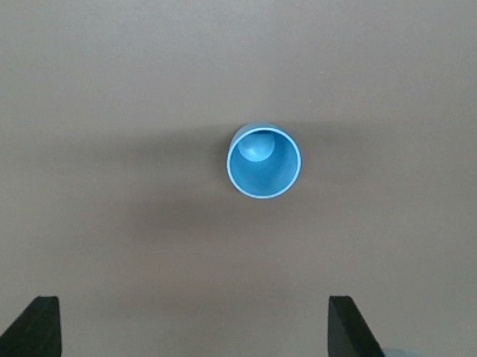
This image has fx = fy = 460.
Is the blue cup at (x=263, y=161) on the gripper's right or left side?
Right
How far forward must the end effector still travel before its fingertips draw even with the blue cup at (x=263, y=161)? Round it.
0.41 m
